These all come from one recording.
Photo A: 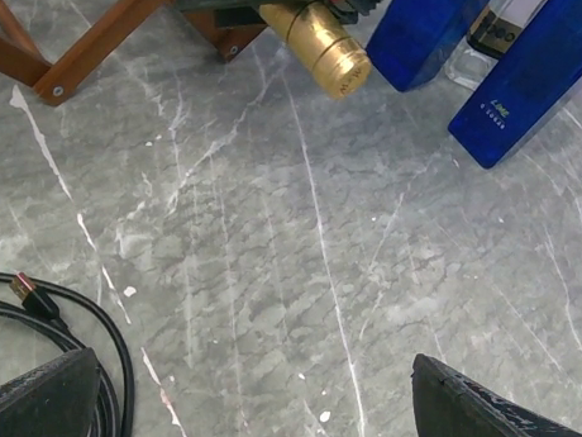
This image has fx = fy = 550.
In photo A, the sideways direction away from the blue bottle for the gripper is left.
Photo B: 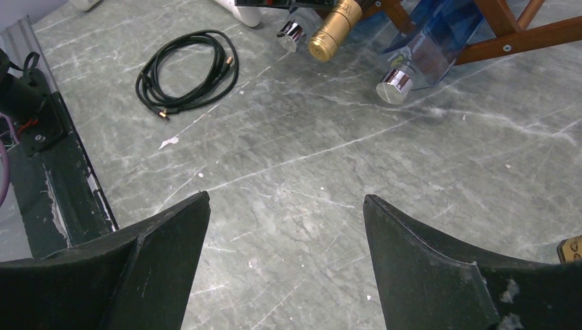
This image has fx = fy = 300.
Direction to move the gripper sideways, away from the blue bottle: left.
